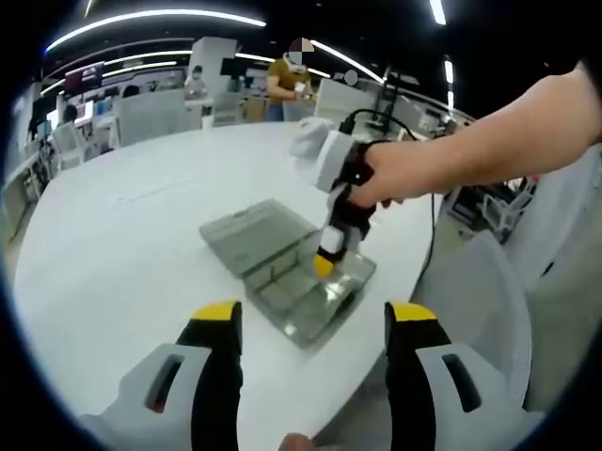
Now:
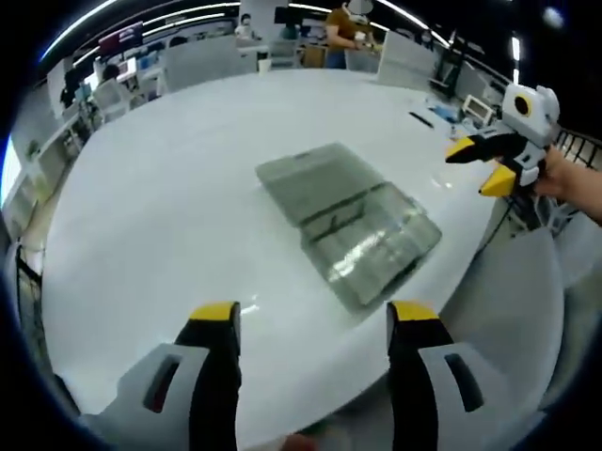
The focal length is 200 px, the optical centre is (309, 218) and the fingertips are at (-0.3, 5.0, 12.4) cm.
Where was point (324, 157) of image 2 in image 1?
[260, 213]
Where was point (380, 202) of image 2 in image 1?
[313, 248]
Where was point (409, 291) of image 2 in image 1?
[355, 321]
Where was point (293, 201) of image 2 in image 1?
[235, 256]
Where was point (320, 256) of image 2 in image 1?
[265, 303]
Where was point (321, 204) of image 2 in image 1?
[260, 256]
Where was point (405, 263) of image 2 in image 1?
[344, 297]
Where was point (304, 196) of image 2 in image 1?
[244, 251]
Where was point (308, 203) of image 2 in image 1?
[249, 257]
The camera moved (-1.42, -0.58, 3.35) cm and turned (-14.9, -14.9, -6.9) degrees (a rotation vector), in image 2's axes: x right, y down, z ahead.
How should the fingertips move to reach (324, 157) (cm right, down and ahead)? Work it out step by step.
Match in image 1: (260, 213)
Lens distortion: small
Corrected for the turn = (260, 213) rotated by (14.9, 14.9, 6.9) degrees = (316, 157)
Shift in x = 316 - 324 = -8 px, too small to triangulate
Depth ≈ 33.0 cm
Right of the camera ≈ 2.4 cm
Down from the camera ≈ -10.4 cm
Offset = (right, down, depth) - fingertips = (2.4, -10.4, 33.0) - (-0.3, 5.0, 12.4) = (2.7, -15.4, 20.6) cm
Would closing now pinch that exact spot? no
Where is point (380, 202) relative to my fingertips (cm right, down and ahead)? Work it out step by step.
Match in image 1: (313, 248)
Lens distortion: too large to triangulate
Depth ≈ 30.7 cm
Right of the camera ≈ 11.3 cm
Down from the camera ≈ -2.5 cm
Offset = (right, down, depth) - fingertips = (11.3, -2.5, 30.7) - (-0.3, 5.0, 12.4) = (11.6, -7.5, 18.3) cm
Would closing now pinch that exact spot? no
